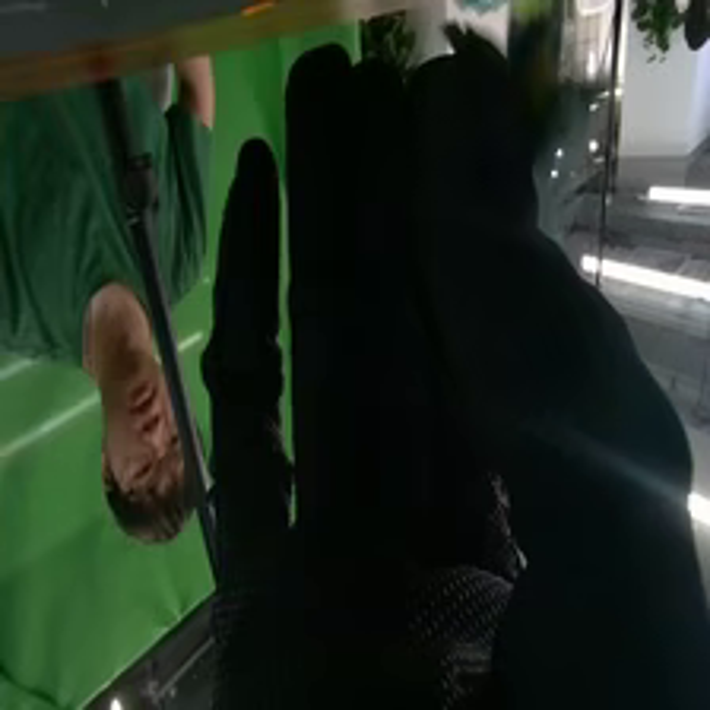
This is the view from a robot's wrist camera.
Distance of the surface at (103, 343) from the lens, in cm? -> ~66.9 cm
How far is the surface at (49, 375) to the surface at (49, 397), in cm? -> ~3.8 cm
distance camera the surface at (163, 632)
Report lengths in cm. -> ~133.8 cm
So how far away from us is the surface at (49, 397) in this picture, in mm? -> ~1049 mm
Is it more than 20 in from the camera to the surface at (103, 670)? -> Yes
